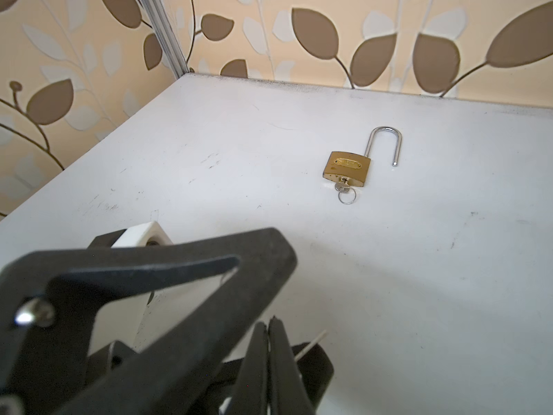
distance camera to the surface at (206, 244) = 0.071 m
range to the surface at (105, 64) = 0.533 m
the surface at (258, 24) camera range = 0.496 m
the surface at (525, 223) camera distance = 0.263 m
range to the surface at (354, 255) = 0.271 m
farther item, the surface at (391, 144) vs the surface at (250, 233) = the surface at (391, 144)
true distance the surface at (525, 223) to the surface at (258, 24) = 0.550 m
